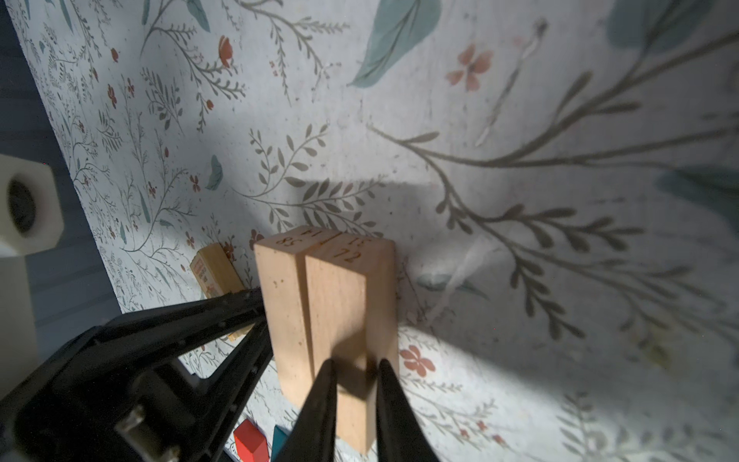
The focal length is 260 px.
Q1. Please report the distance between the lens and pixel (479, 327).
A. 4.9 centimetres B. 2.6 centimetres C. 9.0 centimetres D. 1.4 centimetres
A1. C

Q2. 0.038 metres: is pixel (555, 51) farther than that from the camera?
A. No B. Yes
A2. B

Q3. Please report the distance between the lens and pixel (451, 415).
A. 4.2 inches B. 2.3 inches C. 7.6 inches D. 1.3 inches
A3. A

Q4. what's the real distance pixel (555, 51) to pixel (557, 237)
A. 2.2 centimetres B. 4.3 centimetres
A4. B

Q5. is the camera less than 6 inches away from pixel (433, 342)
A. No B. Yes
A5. B

